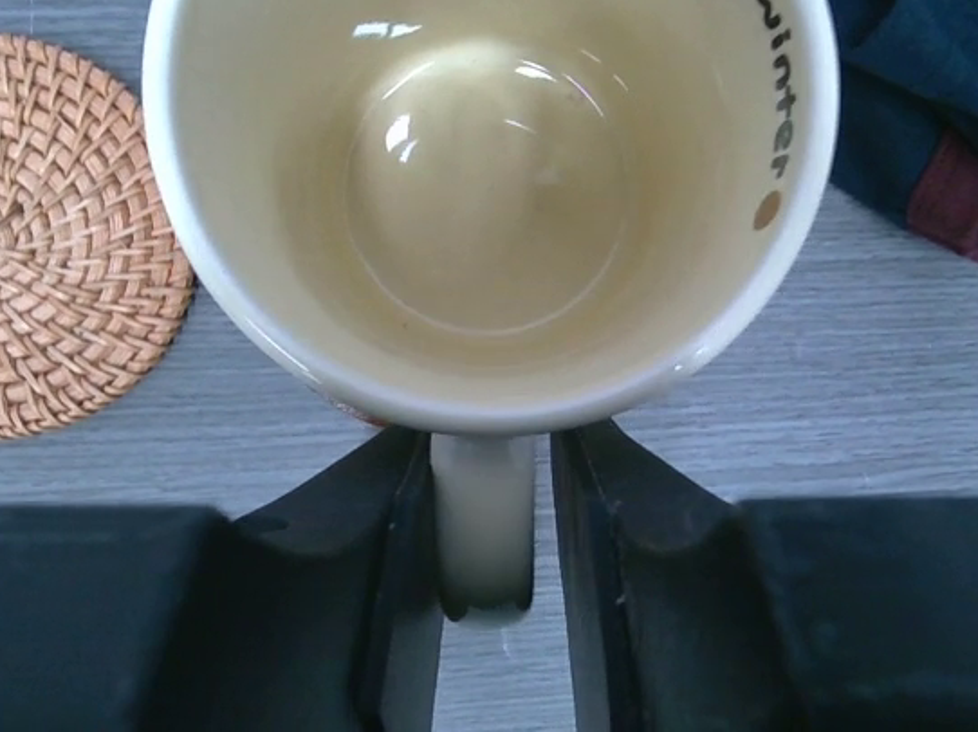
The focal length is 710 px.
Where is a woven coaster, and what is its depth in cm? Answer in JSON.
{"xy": [67, 271], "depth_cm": 17.3}
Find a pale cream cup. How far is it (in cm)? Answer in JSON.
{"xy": [493, 123], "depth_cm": 14.0}
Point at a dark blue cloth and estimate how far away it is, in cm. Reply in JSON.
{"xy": [939, 60], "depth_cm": 15.1}
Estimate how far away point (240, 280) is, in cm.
7.6
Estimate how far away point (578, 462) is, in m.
0.097
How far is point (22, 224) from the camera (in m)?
0.173
